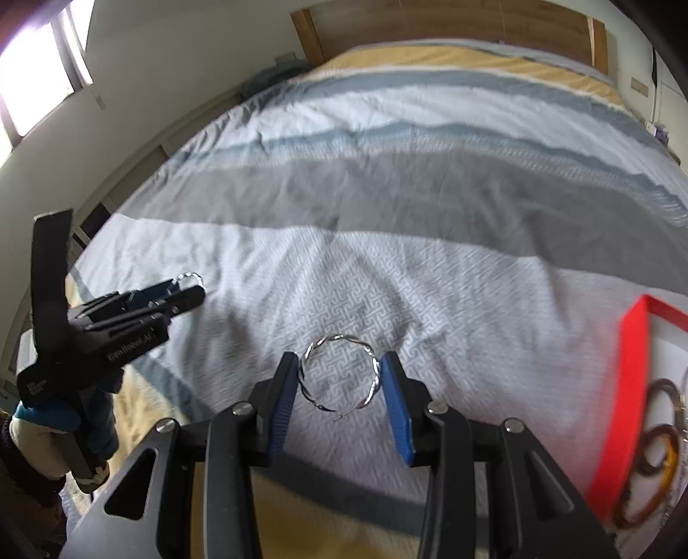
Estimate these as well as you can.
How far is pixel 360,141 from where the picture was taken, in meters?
around 0.349 meters
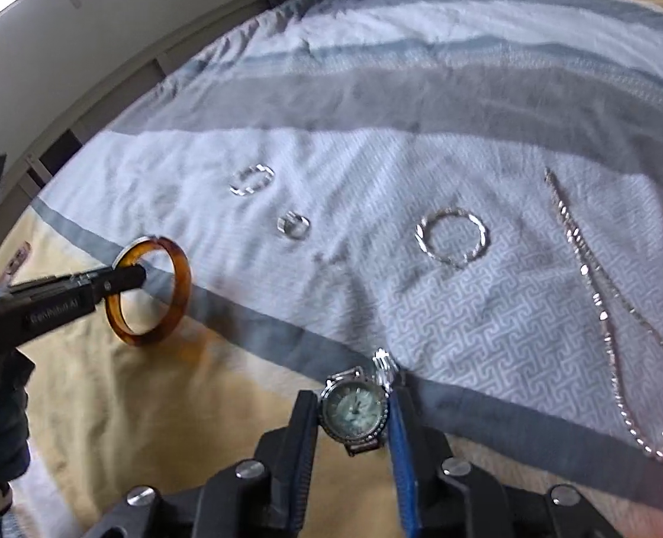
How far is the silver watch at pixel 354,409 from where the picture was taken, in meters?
around 0.109 meters
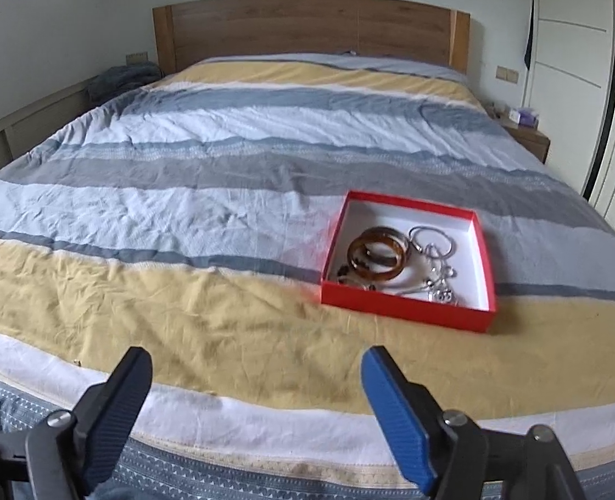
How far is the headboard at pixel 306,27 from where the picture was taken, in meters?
around 1.589 meters
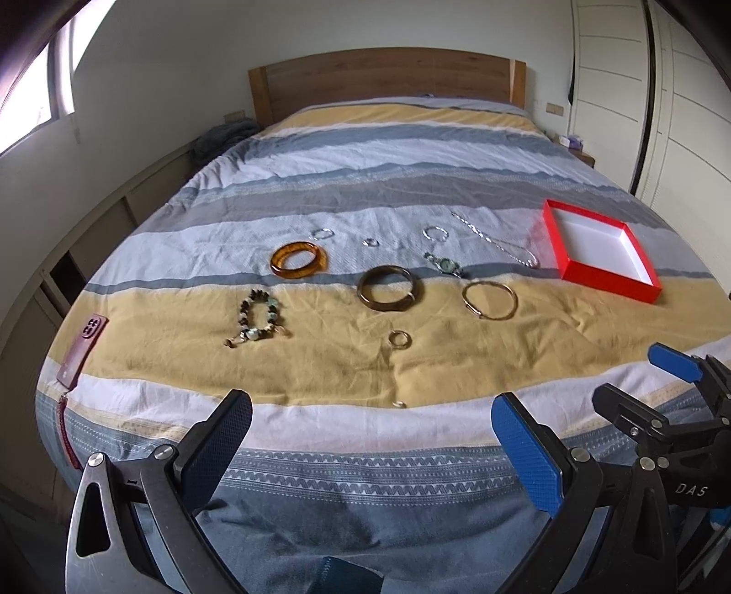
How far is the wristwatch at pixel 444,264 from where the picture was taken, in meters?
around 0.374 meters
